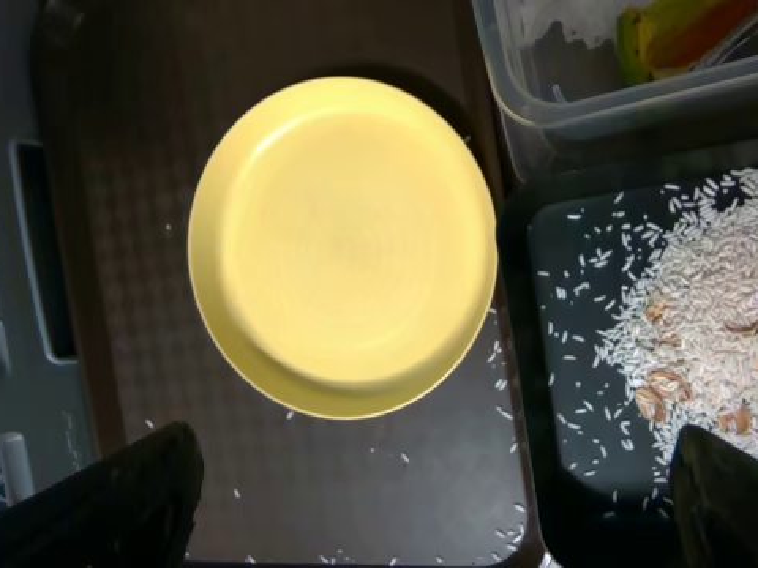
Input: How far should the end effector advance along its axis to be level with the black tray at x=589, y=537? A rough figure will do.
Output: 11 cm or so.
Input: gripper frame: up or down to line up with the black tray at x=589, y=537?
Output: Move down.
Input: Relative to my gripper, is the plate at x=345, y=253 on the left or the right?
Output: For the plate at x=345, y=253, it's left.
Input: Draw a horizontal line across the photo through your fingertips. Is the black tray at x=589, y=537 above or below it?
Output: In the photo, the black tray at x=589, y=537 is below the fingertips.
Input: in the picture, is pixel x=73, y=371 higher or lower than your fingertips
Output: In the picture, pixel x=73, y=371 appears higher than the fingertips.
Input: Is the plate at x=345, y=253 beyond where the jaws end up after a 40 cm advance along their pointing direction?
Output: No
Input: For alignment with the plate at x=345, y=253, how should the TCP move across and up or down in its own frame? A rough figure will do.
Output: It's 5 cm left and 4 cm down in the gripper's frame.
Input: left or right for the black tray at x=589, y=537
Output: Right, judging by the image.
